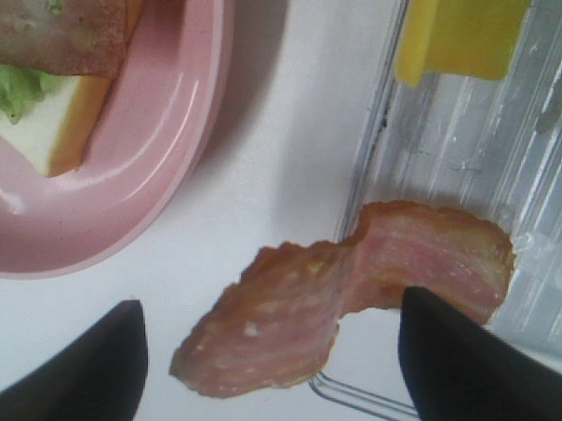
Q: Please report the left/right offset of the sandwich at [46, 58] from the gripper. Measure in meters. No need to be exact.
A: Left by 0.07 m
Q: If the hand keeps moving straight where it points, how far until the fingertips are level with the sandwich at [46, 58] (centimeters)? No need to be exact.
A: 6 cm
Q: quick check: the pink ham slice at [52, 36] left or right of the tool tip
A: Left
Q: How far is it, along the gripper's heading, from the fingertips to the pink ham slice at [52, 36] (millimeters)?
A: 58 mm
